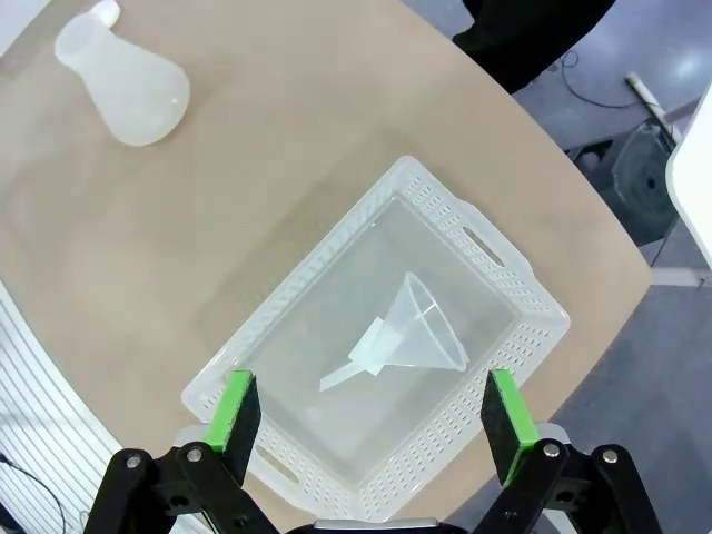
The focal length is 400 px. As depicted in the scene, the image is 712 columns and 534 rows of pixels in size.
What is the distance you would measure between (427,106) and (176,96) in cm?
26.8

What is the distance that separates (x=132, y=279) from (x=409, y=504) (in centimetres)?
39.2

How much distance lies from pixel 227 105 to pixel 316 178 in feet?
0.431

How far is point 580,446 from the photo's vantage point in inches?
51.67

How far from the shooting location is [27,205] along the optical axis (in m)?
0.382

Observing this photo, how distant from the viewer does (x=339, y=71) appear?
0.403 metres

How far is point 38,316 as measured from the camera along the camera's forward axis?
1.248 feet

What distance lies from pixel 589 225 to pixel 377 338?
0.278 metres

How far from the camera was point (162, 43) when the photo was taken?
39.4cm

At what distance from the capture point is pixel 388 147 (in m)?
0.404

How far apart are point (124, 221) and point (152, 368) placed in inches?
6.42

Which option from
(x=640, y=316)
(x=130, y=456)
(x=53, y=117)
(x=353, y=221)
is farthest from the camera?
(x=640, y=316)

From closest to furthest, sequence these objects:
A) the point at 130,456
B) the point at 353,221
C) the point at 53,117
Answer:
the point at 130,456 → the point at 353,221 → the point at 53,117

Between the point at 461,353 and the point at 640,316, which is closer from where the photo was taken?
the point at 461,353

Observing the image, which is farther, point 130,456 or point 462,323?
point 462,323

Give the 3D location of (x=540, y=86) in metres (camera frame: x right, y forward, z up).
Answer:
(0.723, 1.382, 0.734)

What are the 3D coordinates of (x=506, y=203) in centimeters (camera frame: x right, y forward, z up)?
(15.9, 41.1, 7.2)

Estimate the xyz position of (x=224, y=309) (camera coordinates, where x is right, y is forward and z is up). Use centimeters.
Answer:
(-13.6, 39.2, -4.0)

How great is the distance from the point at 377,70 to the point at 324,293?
0.248m

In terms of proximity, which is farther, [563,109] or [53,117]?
[563,109]

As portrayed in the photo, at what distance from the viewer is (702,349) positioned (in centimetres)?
136.1

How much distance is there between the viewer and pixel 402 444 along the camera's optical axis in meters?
0.398

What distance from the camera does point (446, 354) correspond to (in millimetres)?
402
